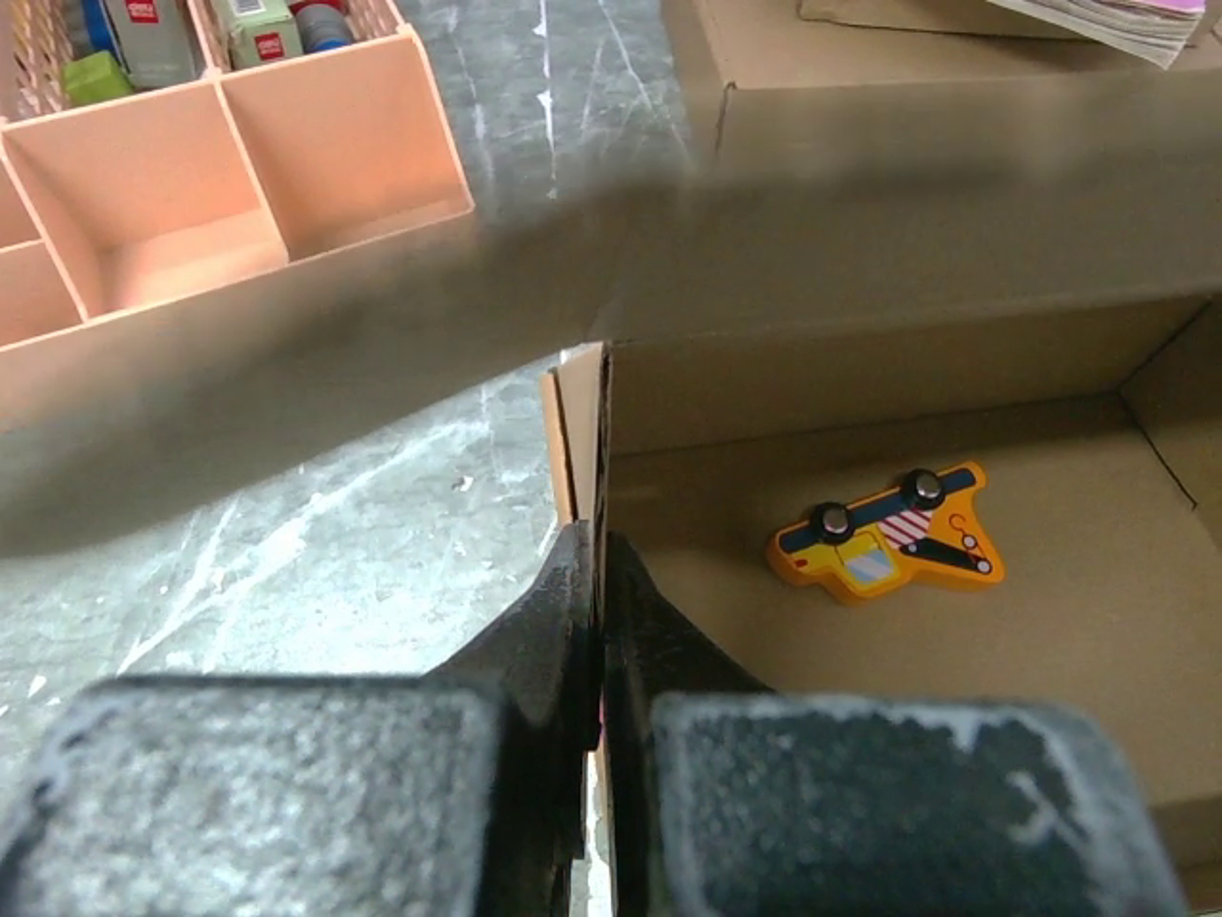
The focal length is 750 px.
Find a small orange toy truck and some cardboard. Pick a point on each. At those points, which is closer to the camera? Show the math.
Small orange toy truck: pixel (913, 533), depth ≈ 27.0 cm
Cardboard: pixel (1083, 405), depth ≈ 32.0 cm
Comparison: 27.0 < 32.0
Closer to the camera: small orange toy truck
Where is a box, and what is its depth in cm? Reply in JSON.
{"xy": [829, 100], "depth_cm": 34.9}
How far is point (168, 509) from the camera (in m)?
0.296
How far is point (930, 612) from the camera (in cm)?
27.5
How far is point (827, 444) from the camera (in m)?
0.306
